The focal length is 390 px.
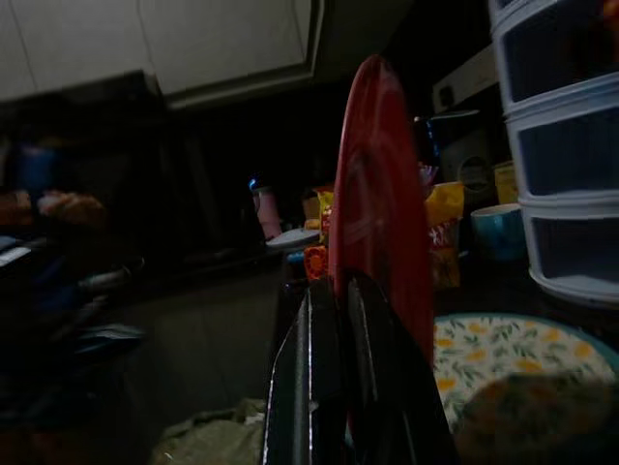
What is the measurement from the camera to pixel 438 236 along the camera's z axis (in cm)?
58.8

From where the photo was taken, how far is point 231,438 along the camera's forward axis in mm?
925

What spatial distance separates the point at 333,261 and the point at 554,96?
0.42 metres

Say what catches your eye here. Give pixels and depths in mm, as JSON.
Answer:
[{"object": "plate", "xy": [382, 213], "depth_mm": 195}]

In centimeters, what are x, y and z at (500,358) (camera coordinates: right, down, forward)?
(15.5, 10.9, 31.4)

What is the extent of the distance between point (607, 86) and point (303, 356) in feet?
1.46

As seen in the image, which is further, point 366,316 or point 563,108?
point 563,108

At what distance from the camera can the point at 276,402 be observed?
0.07m

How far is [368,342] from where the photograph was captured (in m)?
0.07

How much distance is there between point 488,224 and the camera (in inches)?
24.49

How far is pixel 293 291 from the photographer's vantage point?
2.658 feet

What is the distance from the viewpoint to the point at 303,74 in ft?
3.84

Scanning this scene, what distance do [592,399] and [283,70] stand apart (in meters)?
1.12

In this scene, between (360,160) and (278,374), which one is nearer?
(278,374)

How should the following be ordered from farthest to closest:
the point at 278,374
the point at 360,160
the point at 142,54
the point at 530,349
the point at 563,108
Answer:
the point at 142,54 → the point at 563,108 → the point at 530,349 → the point at 360,160 → the point at 278,374

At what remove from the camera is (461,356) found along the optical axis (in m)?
0.33

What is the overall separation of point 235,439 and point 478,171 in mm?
846

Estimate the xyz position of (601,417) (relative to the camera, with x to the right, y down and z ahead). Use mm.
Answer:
(170, 112, 227)
